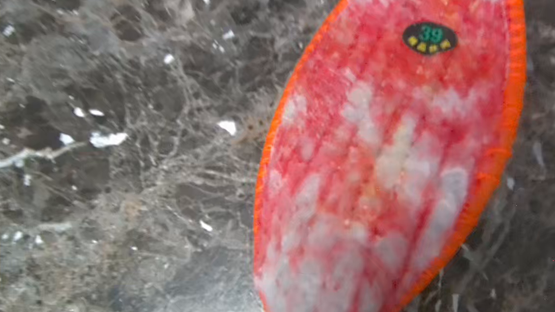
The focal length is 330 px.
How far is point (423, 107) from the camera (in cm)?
10.4
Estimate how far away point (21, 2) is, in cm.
16.3
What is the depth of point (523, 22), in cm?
11.1
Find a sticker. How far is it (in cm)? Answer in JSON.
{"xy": [430, 38], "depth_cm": 11.2}
